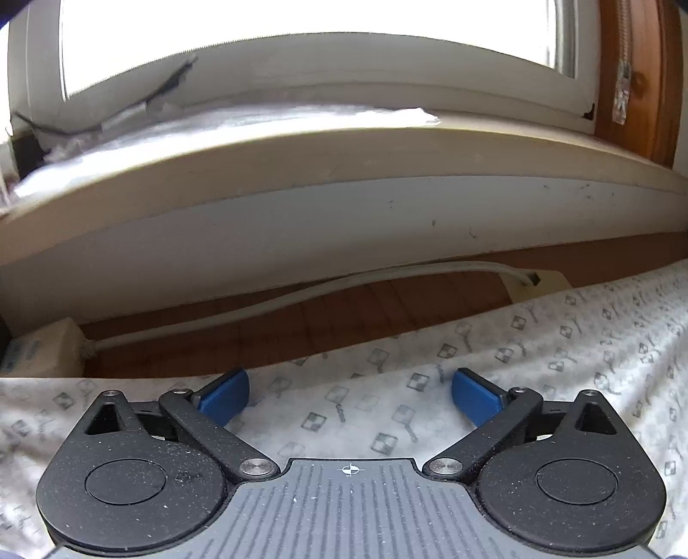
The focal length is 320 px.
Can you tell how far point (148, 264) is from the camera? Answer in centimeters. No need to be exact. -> The depth is 16 cm.
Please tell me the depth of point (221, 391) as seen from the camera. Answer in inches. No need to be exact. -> The camera is 4 in from point (221, 391).
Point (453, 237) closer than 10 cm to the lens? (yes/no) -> no
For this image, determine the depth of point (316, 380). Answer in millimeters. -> Depth: 149 mm.
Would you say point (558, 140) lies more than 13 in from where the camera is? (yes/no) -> no
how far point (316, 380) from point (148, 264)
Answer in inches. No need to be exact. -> Roughly 5 in.
